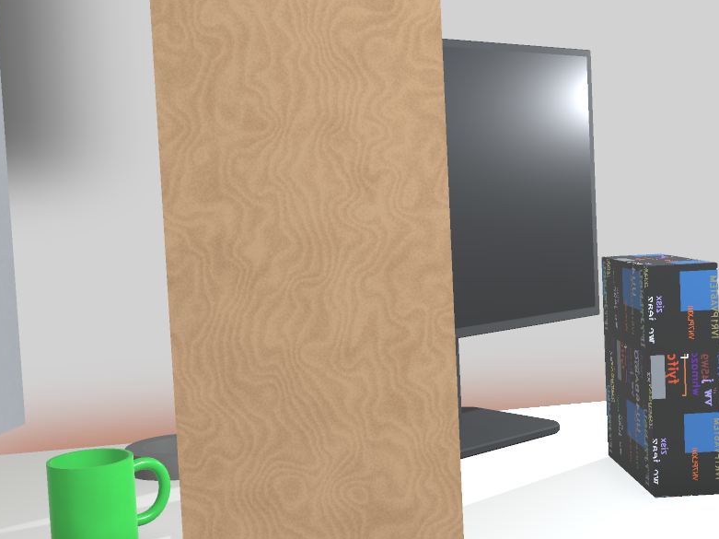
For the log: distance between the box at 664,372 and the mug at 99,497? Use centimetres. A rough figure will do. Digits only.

49

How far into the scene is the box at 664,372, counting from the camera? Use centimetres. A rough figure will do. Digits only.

93

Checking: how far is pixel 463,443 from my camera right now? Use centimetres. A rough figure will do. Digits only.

114

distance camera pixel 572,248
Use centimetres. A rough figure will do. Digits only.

134

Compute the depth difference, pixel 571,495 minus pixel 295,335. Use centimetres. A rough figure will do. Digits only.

34

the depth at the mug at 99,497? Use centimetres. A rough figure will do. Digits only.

83

